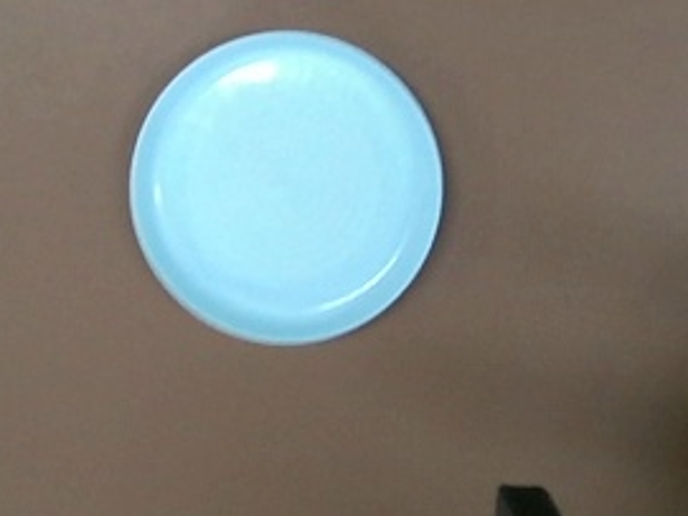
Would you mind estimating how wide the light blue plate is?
Around 18.5 cm across.
